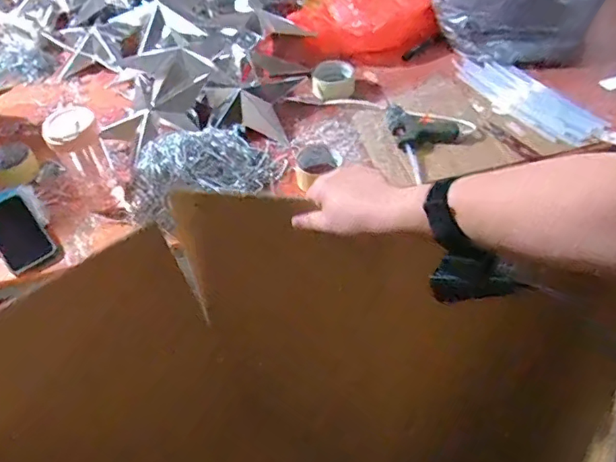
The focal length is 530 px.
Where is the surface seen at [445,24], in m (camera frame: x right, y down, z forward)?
(0.286, -0.433, 1.114)

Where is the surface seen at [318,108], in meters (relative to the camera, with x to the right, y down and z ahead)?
(0.021, -0.245, 1.052)

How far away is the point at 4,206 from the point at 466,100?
2.820ft

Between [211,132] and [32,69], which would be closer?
[211,132]

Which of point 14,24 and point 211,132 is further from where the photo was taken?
point 14,24

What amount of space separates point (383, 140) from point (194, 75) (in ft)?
1.237

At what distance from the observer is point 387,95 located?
1.045 m

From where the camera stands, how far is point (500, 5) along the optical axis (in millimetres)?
1082

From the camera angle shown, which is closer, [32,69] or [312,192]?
[312,192]

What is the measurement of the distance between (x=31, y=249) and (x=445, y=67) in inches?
34.34

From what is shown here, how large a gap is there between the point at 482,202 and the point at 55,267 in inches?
27.55

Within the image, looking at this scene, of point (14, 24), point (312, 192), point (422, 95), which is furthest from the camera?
point (14, 24)

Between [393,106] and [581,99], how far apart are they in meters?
0.400

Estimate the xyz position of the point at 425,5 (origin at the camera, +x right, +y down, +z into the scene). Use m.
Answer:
(0.247, -0.475, 1.120)

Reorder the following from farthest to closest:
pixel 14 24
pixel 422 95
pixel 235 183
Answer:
pixel 14 24
pixel 422 95
pixel 235 183

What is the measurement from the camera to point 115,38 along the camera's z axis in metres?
1.196

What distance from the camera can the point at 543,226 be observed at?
397mm

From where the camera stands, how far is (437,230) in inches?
17.99

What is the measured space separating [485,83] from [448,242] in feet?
2.333

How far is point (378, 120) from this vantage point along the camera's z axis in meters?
0.990

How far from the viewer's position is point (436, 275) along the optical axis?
0.470 m

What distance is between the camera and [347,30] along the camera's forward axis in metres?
1.307

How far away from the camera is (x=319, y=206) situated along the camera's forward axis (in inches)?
22.04
